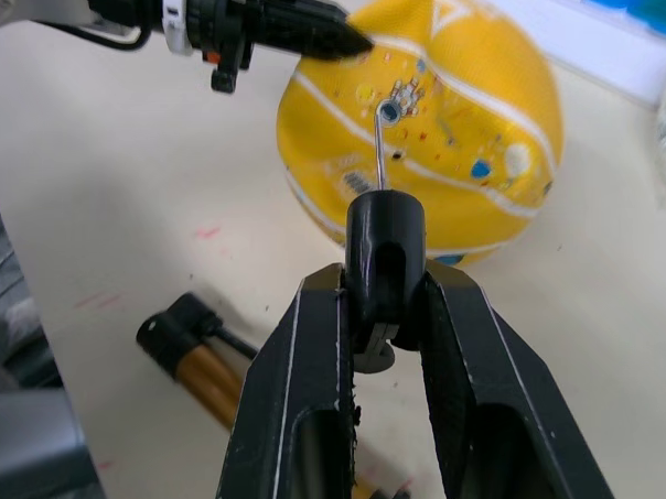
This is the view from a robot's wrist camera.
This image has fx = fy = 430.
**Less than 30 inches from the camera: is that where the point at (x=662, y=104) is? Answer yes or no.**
Yes

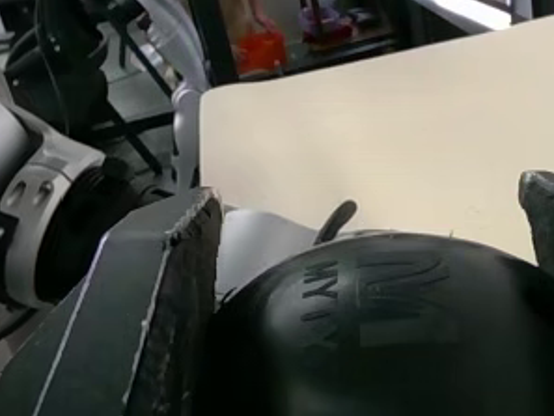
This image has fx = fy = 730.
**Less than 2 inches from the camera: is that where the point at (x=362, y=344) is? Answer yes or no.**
No

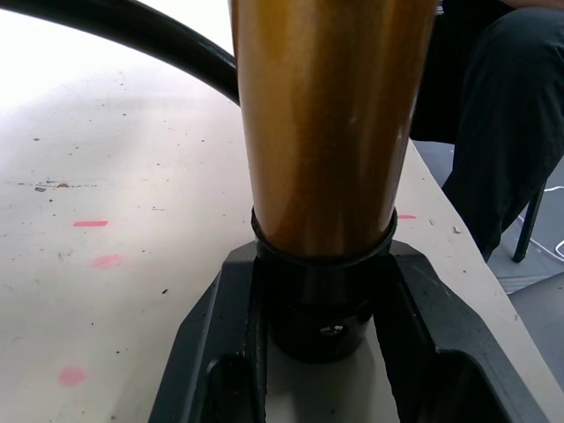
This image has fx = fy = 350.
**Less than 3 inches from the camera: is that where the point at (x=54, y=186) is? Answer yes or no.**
No

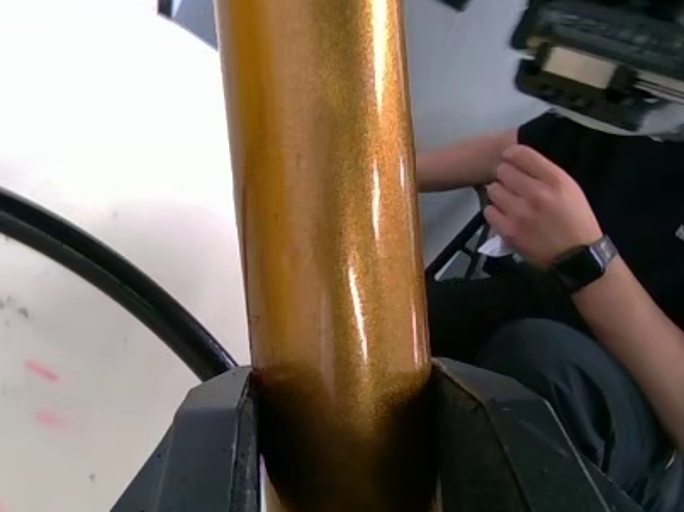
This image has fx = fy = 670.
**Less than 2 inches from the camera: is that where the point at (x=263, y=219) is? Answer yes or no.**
No

